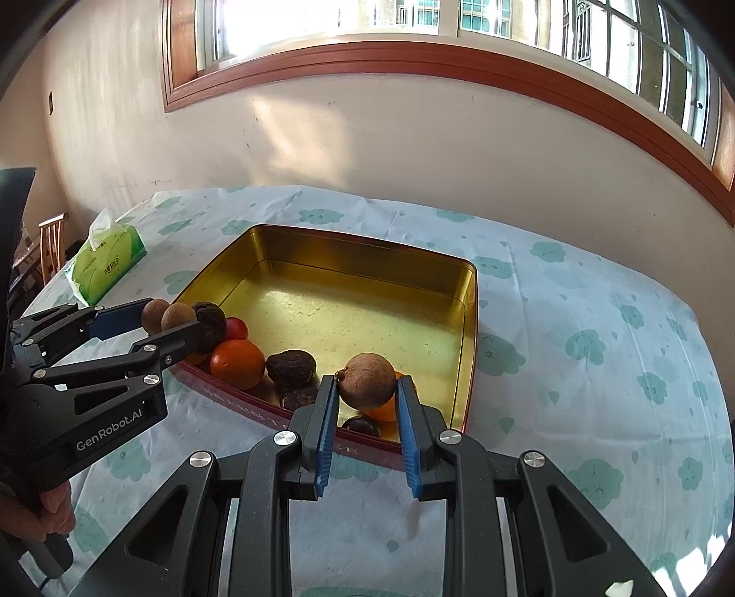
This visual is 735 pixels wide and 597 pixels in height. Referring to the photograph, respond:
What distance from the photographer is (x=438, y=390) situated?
20.6 cm

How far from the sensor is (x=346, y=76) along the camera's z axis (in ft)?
1.293

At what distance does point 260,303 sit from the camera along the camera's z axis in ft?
0.881

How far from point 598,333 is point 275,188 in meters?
0.535

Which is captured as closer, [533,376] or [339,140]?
[533,376]

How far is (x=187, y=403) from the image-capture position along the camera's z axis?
0.621 feet

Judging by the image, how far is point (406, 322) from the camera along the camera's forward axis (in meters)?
0.255

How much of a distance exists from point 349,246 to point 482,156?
346mm

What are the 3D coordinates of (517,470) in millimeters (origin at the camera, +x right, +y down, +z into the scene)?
(41, 43, 60)

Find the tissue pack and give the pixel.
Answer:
[110, 267]

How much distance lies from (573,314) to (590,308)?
41mm

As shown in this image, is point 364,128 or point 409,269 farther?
point 364,128

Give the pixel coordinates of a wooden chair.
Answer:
[49,243]

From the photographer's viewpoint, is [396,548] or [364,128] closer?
[396,548]

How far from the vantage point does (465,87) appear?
0.348 m

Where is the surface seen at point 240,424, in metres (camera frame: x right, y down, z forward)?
(-0.093, 0.083, 0.182)

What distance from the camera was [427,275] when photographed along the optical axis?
26.6 cm

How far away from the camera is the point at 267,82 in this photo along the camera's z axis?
1.417 feet

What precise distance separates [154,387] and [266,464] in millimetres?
61

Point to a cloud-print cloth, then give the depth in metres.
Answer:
(573, 344), 0.232 metres
